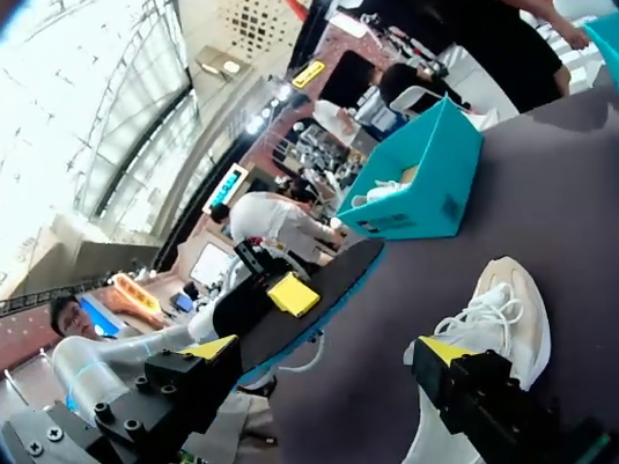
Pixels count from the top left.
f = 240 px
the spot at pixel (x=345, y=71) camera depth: 552 centimeters
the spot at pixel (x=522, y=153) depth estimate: 32 centimeters
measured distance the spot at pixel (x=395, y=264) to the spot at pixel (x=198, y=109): 751 centimeters
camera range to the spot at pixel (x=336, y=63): 550 centimeters
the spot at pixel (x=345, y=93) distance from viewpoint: 584 centimeters
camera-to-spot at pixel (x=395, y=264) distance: 55 centimeters
